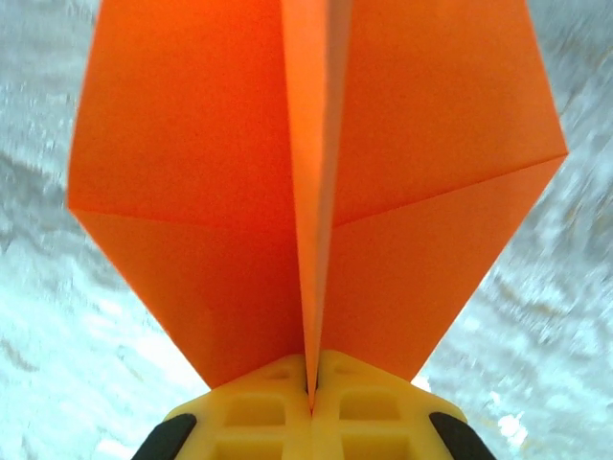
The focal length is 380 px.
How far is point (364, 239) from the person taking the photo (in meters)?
0.09

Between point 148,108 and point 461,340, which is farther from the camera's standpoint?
point 461,340

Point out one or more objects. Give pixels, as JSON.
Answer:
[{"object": "paper plane", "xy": [316, 172]}]

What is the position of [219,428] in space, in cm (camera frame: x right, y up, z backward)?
(-1.4, -3.2, -6.0)

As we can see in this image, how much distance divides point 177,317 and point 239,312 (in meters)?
0.01

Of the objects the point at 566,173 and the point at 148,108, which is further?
the point at 566,173

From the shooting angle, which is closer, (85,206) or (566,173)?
(85,206)

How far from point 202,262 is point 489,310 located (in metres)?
0.17

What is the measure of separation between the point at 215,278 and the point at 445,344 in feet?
0.53

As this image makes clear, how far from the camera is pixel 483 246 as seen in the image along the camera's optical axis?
3.87 inches

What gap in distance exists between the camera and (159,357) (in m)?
0.25

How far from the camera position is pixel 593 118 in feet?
0.58

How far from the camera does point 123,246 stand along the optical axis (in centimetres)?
8.9

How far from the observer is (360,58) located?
0.08 metres

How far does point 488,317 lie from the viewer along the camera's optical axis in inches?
7.90

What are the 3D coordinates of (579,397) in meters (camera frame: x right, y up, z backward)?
(0.145, -0.089, -0.197)

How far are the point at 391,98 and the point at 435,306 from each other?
55mm

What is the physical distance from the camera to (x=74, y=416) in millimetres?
271
